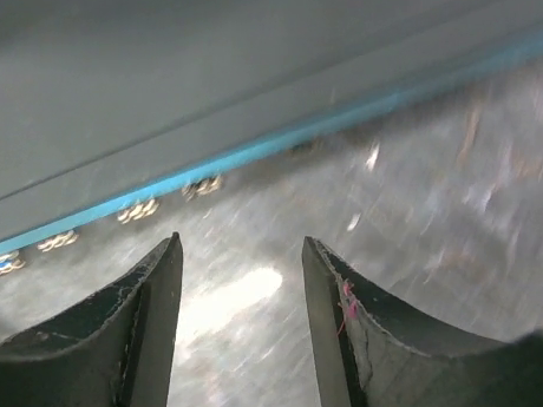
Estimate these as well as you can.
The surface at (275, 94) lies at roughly 157 mm from the camera.
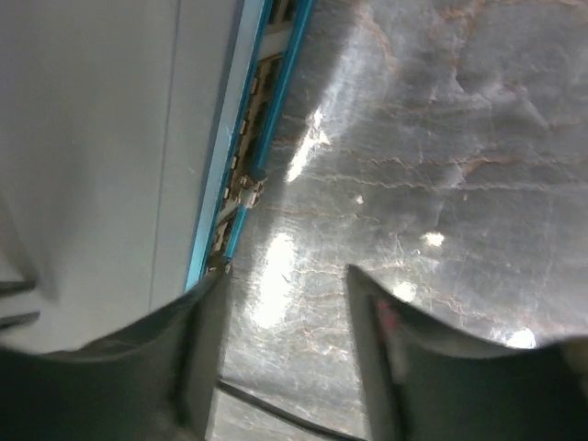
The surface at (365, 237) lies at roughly 156 mm from the camera.
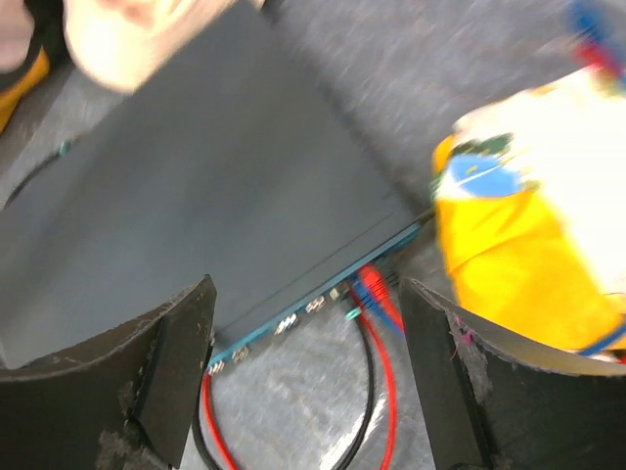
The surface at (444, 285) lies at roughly 338 mm from the camera.
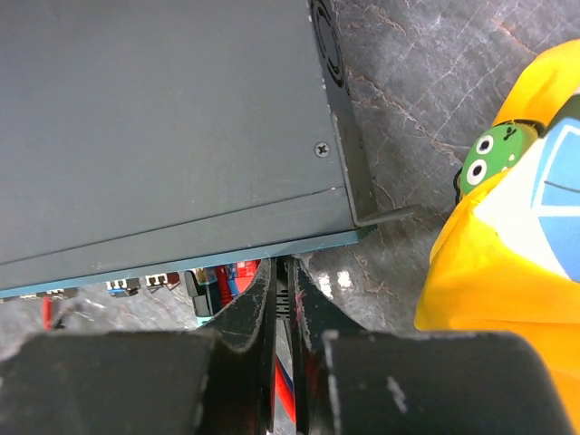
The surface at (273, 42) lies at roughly 129 mm from the camera.
